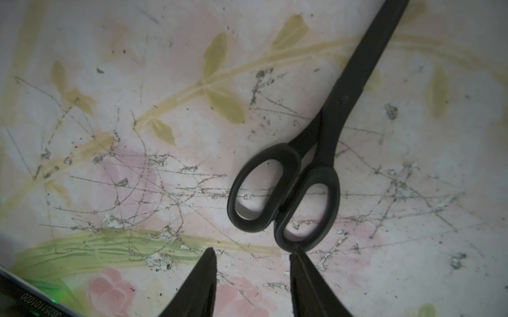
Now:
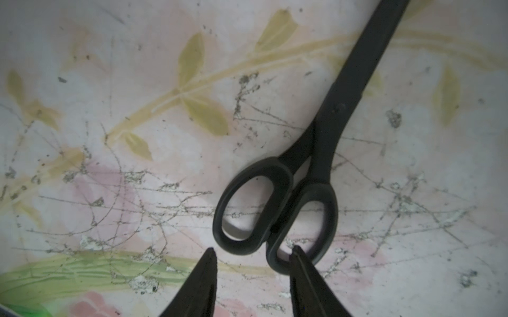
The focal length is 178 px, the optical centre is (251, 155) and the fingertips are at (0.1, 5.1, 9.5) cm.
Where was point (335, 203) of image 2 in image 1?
[337, 188]
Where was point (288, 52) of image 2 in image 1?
[299, 51]
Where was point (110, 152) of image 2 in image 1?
[137, 137]
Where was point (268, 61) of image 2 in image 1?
[282, 59]
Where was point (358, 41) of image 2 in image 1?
[360, 43]
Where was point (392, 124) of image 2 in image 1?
[389, 116]
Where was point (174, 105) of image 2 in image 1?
[197, 95]
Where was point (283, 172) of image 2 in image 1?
[292, 156]
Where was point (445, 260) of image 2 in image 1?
[437, 243]
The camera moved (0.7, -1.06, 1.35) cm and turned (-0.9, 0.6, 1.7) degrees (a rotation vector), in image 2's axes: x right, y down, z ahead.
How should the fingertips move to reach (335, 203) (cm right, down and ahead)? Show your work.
Match in image 1: (337, 188)
Lens distortion: small
With the camera's turn undone = (337, 188) rotated by (0.9, -0.6, -1.7) degrees = (335, 182)
Shift in y = 182 - 203 = -21 px
Pixels from centre = 182 - 155 = 27 px
Depth = (focal length * move down - pixels from centre * move ahead) / shift = (178 * (-1.06) - 27 * 1.35) / (-21) = (-188.68 - 36.45) / (-21) = -225.13 / (-21) = 10.7 cm
Right of the camera = (x - centre x) * depth / focal length = (335 - 251) * 10.7 / 178 = 5.0 cm
Down from the camera = (y - centre y) * depth / focal length = (203 - 155) * 10.7 / 178 = 2.9 cm
From the fingertips = (right, down, depth) - fingertips = (5.0, 2.9, 10.7) - (0.1, 5.1, 9.5) = (4.9, -2.2, 1.2) cm
Would closing now pinch that exact spot? no
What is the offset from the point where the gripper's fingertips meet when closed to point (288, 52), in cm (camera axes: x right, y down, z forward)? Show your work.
Match in image 1: (299, 51)
Lens distortion: small
With the camera's turn undone = (299, 51) rotated by (0.9, -0.6, -1.7) degrees = (294, 46)
Shift in x = 294 - 288 = 6 px, too small to triangulate
Depth ≈ 9.0 cm
Right of the camera ≈ 1.9 cm
Down from the camera ≈ -4.9 cm
From the fingertips = (right, down, depth) - fingertips = (1.9, -4.9, 9.0) - (0.1, 5.1, 9.5) = (1.8, -10.0, -0.5) cm
Would closing now pinch that exact spot? no
